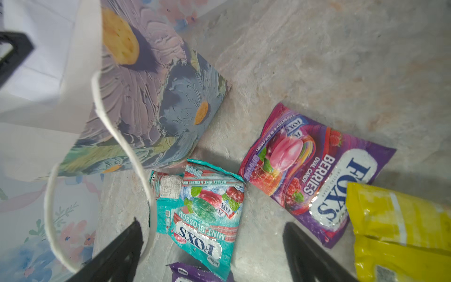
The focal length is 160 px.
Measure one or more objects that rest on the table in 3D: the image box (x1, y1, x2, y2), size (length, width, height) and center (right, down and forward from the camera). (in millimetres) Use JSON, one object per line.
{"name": "teal candy packet", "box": [168, 159, 245, 281], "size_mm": [161, 123, 44], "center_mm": [-31, 125, 292]}

